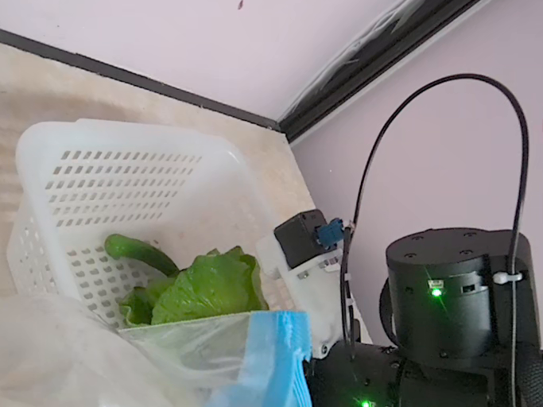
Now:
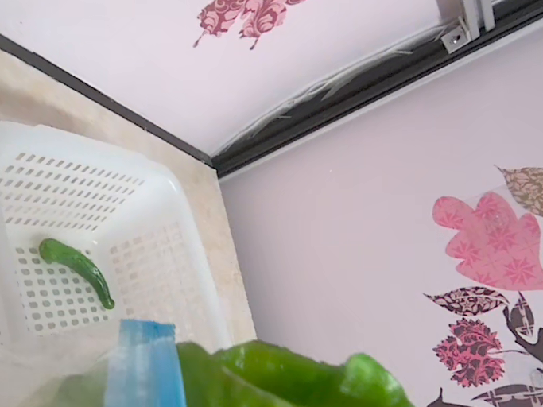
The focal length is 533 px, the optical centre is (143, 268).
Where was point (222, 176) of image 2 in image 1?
[292, 140]
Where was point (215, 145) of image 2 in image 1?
[280, 107]
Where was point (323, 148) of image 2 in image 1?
[402, 84]
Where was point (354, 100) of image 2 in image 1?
[431, 23]
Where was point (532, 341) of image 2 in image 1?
out of view
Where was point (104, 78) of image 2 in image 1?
[151, 63]
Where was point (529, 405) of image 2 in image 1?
out of view
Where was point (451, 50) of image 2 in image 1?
out of view
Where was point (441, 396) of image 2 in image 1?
out of view
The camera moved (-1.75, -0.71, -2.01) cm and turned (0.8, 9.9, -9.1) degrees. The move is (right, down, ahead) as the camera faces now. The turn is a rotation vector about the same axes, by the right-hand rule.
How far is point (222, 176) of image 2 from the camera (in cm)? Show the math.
In image 1: (292, 140)
Lens distortion: small, but non-square pixels can throw off triangulation
Depth by eye ≈ 97.9 cm
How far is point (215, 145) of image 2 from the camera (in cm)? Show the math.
In image 1: (280, 107)
Lens distortion: small, but non-square pixels can throw off triangulation
Depth by eye ≈ 95.8 cm
